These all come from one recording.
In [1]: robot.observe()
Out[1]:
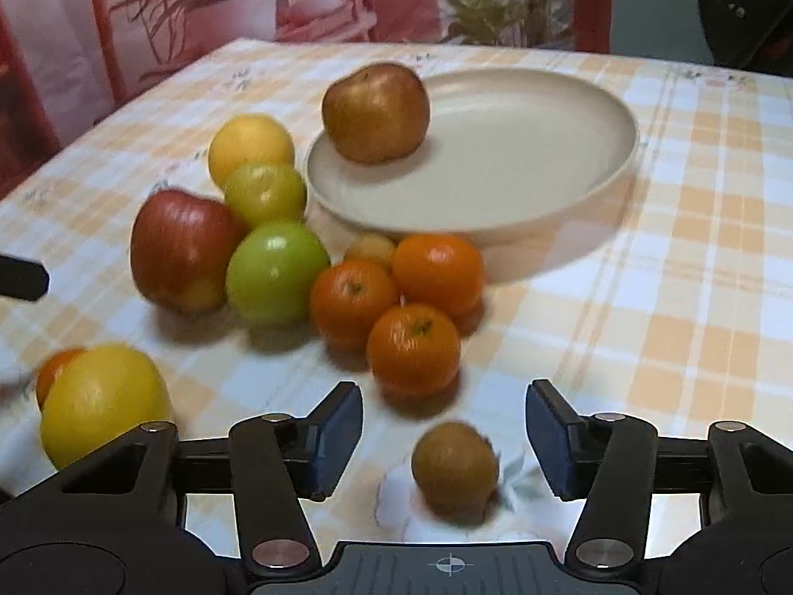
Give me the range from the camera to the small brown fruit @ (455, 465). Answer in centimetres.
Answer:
16.2 cm
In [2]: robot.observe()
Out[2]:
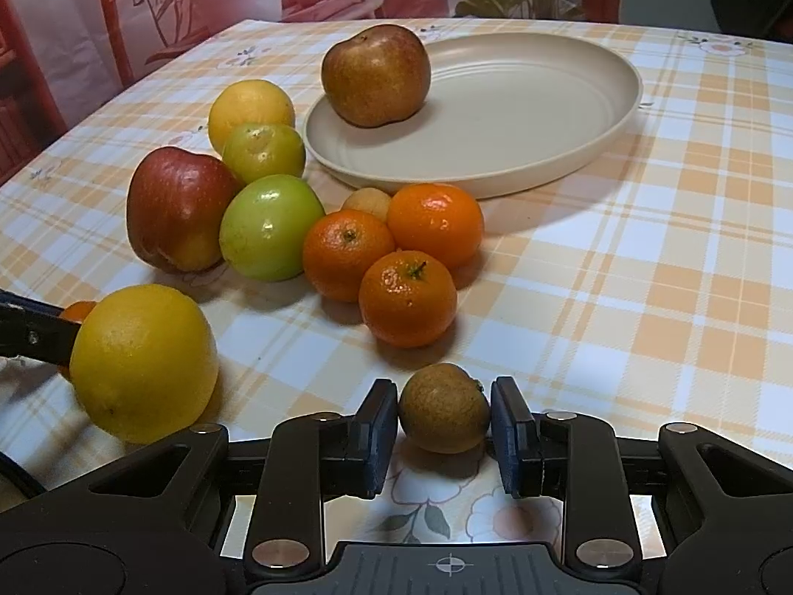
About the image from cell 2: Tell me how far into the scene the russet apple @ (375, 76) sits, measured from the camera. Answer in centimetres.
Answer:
30.3 cm
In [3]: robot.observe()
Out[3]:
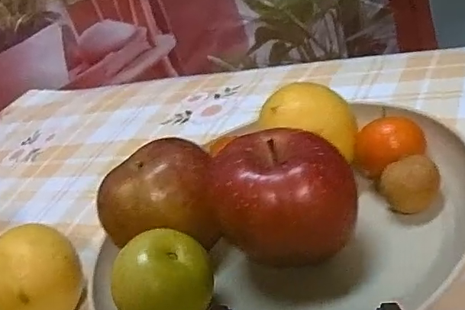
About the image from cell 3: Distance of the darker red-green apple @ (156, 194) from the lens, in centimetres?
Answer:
26.3 cm
